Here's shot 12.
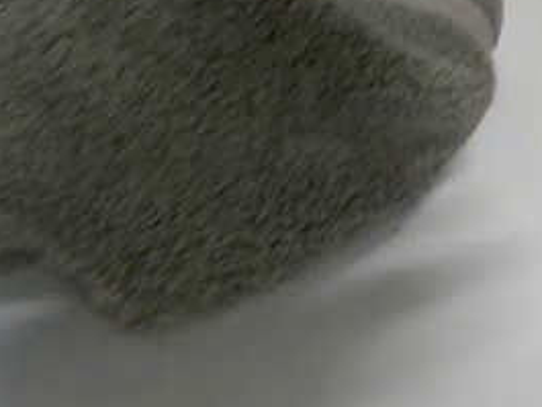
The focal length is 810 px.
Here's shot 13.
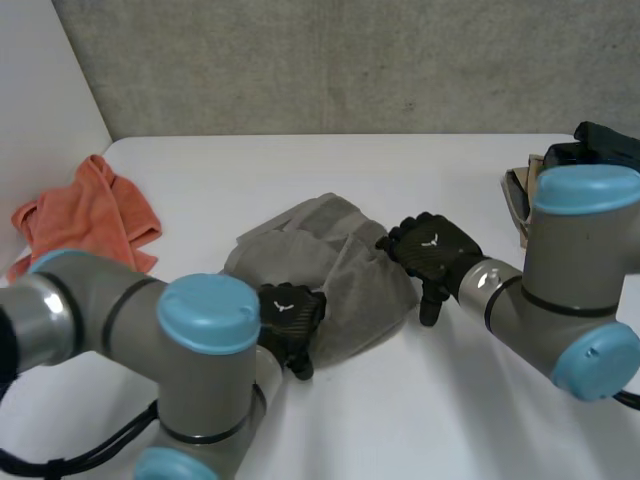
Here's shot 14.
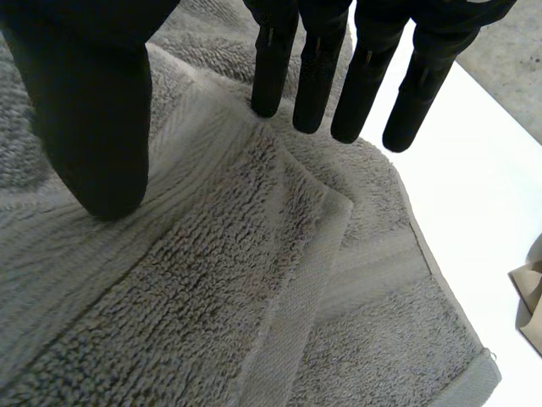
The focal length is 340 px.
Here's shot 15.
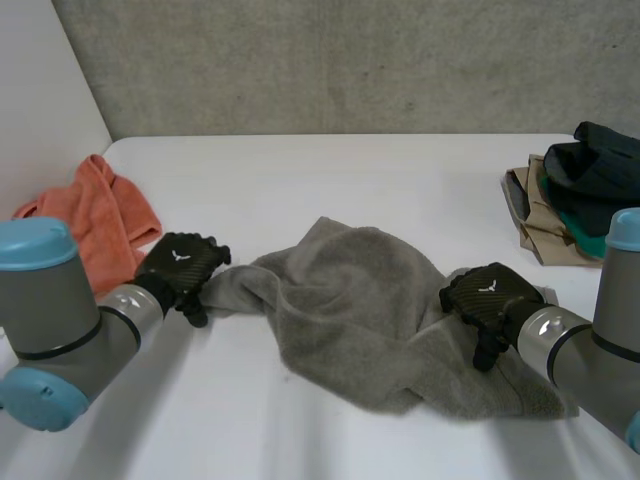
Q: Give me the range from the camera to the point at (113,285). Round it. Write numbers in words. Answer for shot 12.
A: Eight inches.
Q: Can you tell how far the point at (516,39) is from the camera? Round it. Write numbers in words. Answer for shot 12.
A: Seventeen inches.
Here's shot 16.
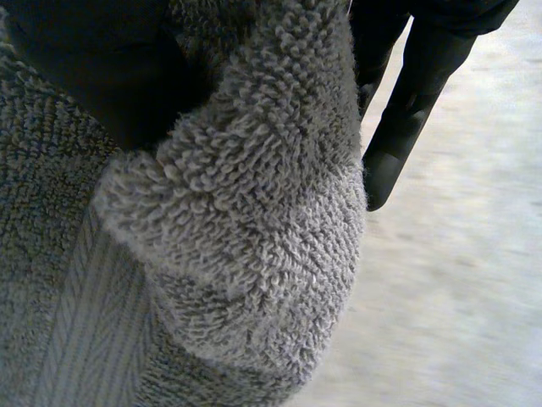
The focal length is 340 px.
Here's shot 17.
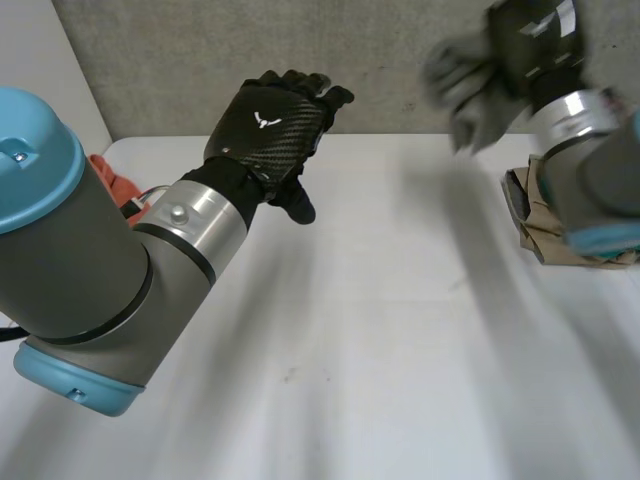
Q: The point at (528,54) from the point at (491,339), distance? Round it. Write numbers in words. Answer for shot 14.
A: Twenty-one inches.
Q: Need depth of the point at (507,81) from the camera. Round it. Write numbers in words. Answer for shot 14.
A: Twenty-two inches.
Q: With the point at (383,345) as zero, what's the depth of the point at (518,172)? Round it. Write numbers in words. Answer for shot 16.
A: Four inches.
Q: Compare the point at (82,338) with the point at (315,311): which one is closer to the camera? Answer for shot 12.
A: The point at (82,338).
